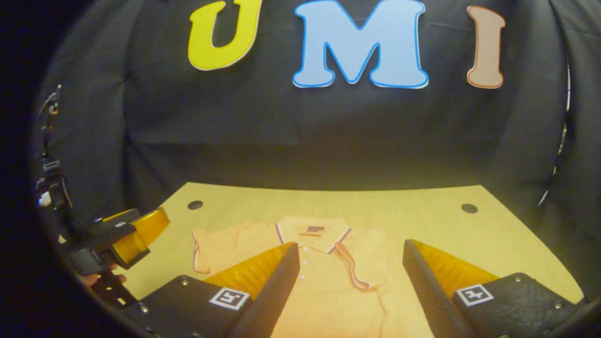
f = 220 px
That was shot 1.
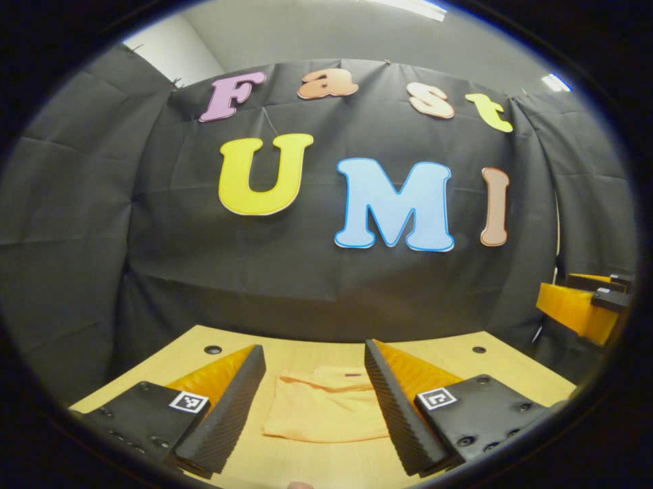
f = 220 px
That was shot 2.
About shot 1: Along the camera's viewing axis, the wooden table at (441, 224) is 17.3 inches out.
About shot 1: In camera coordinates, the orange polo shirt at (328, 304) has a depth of 11.7 inches.
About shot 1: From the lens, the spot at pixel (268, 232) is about 19.7 inches away.
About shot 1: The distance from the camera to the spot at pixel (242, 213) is 23.0 inches.
